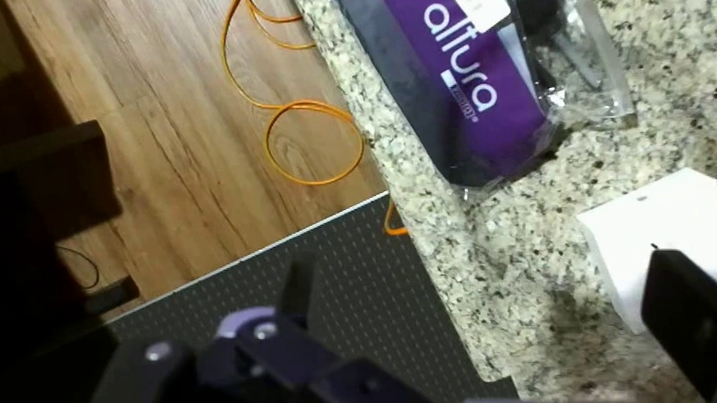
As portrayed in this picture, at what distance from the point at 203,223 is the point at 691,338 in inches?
53.84

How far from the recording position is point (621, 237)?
466 millimetres

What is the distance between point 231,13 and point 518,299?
3.297 feet

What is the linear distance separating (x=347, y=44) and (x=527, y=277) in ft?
0.829

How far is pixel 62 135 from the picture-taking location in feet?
4.059

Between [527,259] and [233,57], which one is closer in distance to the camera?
[527,259]

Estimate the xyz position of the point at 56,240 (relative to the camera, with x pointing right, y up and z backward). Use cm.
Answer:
(-71.9, -9.4, -145.0)

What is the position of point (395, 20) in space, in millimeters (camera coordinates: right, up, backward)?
(27, 129, -431)

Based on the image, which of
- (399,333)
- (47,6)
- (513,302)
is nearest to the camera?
(513,302)

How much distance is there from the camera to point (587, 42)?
0.435 meters

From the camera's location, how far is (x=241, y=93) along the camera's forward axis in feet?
4.434

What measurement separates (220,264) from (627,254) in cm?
112.9

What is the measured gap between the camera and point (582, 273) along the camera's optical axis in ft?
1.724

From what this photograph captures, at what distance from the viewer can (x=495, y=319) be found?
538mm

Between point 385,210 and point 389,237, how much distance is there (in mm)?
68

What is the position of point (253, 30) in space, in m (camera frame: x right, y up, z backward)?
(-0.226, 0.368, -1.314)

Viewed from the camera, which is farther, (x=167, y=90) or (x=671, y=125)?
(x=167, y=90)

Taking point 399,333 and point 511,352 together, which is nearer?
point 511,352

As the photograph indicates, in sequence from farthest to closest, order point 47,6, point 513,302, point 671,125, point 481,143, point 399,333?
point 399,333
point 47,6
point 513,302
point 671,125
point 481,143

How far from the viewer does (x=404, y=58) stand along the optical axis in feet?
1.453

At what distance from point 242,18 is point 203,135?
0.274 metres

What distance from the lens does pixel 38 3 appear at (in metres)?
1.308

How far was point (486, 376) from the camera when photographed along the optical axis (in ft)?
1.812
